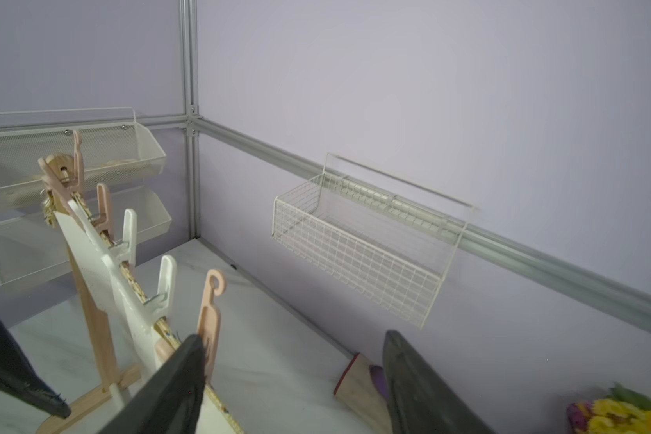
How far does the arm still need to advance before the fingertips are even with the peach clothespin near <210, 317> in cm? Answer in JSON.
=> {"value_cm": 3.9}
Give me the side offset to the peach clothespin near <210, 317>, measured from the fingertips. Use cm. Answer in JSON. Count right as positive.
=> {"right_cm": -4.5}
